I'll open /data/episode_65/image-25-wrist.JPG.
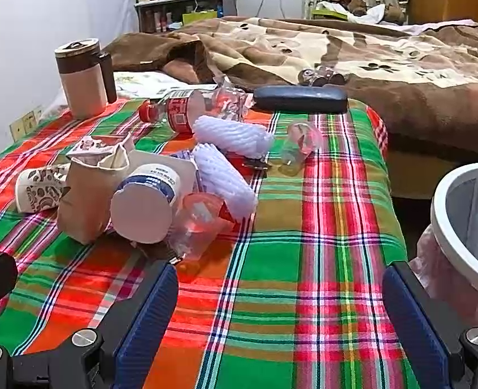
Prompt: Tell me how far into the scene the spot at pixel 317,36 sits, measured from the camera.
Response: 130.5 cm

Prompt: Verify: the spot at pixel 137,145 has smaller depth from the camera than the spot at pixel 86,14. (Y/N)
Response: Y

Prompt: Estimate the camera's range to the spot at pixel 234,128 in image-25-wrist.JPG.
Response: 37.7 cm

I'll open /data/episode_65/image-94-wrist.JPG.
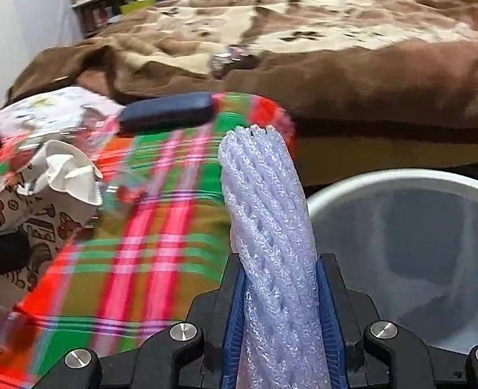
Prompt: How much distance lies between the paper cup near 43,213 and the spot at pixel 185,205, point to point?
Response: 18.3 cm

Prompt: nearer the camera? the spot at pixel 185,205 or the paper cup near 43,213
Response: the paper cup near 43,213

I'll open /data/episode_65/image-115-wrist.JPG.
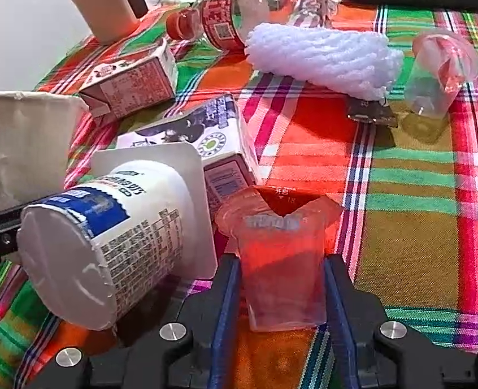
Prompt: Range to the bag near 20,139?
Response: 12.2 cm

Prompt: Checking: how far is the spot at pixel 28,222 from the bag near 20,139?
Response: 4.3 cm

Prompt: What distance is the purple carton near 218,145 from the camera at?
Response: 14.8 cm

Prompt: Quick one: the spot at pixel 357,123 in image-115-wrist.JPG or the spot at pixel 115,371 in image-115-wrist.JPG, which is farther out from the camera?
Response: the spot at pixel 357,123 in image-115-wrist.JPG

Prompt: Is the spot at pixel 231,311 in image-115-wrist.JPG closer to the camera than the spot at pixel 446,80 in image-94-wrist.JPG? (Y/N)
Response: Y

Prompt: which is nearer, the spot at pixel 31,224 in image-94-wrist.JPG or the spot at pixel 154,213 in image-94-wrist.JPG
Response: the spot at pixel 31,224 in image-94-wrist.JPG

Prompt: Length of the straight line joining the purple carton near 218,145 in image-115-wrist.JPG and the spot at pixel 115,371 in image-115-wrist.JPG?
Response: 10.2 cm

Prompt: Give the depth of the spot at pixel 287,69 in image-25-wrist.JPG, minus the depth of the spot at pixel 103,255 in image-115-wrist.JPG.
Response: 84.6 cm

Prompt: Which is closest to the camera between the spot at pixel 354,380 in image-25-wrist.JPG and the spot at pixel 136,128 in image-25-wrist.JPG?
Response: the spot at pixel 354,380 in image-25-wrist.JPG

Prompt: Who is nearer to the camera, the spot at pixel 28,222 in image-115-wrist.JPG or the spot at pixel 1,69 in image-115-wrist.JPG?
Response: the spot at pixel 28,222 in image-115-wrist.JPG

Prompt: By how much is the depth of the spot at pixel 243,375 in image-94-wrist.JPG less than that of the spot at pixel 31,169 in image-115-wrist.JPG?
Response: 3.9 cm

